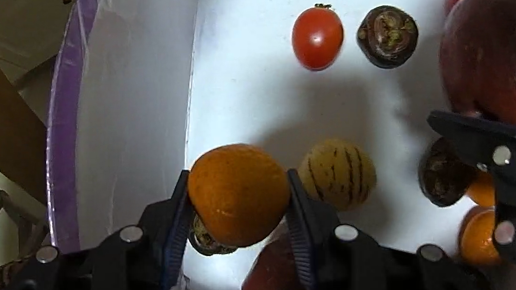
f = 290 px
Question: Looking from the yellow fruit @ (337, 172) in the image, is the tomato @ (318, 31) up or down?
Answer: up

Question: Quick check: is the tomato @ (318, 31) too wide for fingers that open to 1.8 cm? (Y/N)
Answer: Y

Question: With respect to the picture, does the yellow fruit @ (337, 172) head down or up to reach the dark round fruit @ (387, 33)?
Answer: up

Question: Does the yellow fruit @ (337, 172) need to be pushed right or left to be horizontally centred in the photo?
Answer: left

